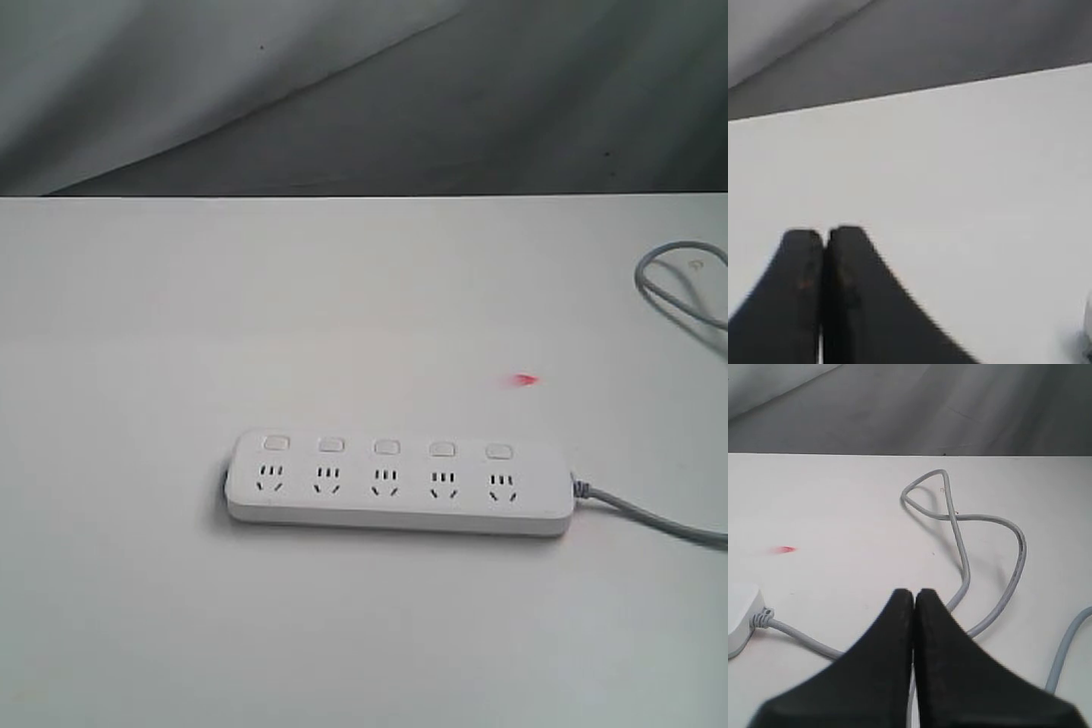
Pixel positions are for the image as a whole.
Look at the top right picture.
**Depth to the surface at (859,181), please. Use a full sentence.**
Along the camera's viewing axis, the surface at (859,181) is 59.8 cm out.

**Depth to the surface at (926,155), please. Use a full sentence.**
Along the camera's viewing axis, the surface at (926,155) is 63.2 cm out.

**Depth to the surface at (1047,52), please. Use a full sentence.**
Along the camera's viewing axis, the surface at (1047,52) is 112.6 cm out.

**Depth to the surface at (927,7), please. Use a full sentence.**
Along the camera's viewing axis, the surface at (927,7) is 101.3 cm out.

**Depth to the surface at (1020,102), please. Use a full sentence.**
Along the camera's viewing axis, the surface at (1020,102) is 71.1 cm out.

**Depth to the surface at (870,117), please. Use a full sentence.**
Along the camera's viewing axis, the surface at (870,117) is 70.0 cm out.

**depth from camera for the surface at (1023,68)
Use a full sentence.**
The surface at (1023,68) appears at a camera distance of 112.4 cm.

